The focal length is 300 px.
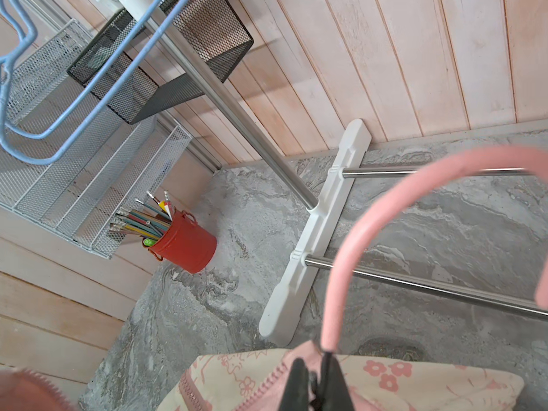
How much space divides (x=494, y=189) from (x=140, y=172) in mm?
707

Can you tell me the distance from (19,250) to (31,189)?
5.66 inches

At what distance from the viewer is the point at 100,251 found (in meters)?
0.660

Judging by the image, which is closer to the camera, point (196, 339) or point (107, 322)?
point (196, 339)

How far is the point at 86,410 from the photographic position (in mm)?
670

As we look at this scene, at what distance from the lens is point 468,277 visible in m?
0.316

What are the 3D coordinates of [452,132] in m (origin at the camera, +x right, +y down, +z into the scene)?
(0.306, -0.117, 0.472)

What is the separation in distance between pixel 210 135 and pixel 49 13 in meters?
0.377

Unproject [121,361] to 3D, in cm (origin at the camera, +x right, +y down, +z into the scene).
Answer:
(-31.1, 30.6, 68.9)

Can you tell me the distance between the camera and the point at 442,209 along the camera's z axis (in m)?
0.381

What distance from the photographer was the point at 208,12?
1.753 feet

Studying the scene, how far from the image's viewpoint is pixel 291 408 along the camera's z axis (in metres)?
0.072

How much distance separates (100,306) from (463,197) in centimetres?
78.8

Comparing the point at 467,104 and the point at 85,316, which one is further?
the point at 85,316

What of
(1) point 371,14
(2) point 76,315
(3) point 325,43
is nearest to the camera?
(1) point 371,14

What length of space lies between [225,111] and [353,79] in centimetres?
26.2

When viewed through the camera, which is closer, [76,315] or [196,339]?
[196,339]

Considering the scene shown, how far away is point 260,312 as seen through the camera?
0.509 metres

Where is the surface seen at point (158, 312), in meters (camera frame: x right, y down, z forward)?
(-0.243, 0.216, 0.701)

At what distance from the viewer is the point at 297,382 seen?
80mm

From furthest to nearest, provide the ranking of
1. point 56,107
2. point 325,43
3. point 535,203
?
point 56,107 → point 325,43 → point 535,203

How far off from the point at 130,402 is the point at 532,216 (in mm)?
702

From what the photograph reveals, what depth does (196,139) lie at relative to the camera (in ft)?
2.915
